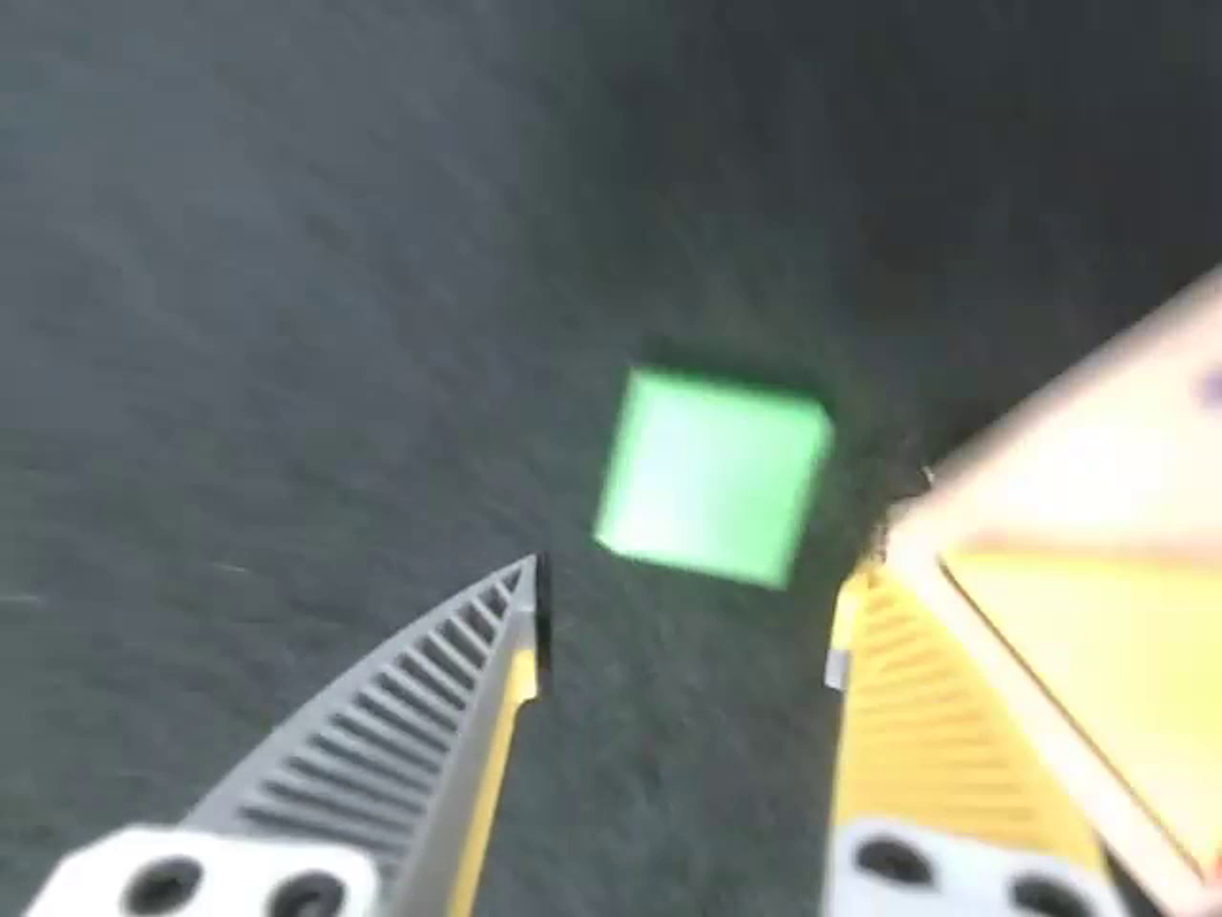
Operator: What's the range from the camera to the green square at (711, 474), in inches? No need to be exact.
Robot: 6 in
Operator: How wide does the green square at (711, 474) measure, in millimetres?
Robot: 38 mm
